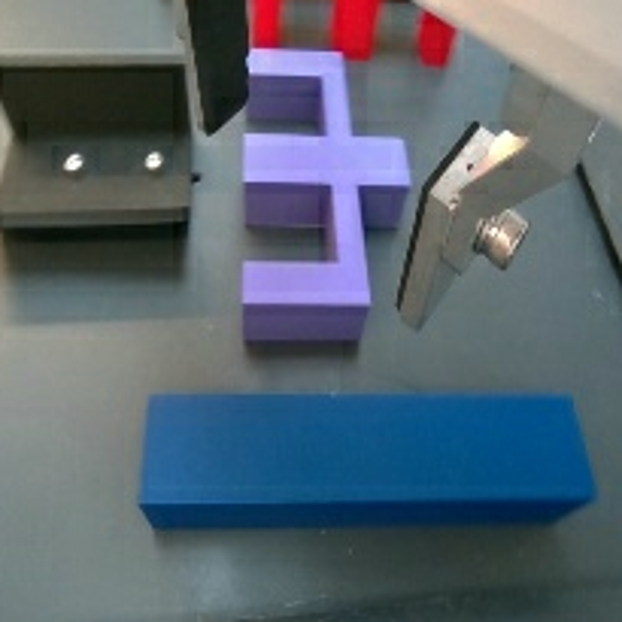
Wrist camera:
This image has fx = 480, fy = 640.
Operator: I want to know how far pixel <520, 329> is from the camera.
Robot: Somewhere near 290 millimetres.
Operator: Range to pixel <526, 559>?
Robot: 238 millimetres from the camera.
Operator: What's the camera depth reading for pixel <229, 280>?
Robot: Its depth is about 282 millimetres.
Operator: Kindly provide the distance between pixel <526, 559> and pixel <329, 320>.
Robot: Roughly 131 millimetres in a straight line.
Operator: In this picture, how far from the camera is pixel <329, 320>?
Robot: I'd say 257 millimetres.
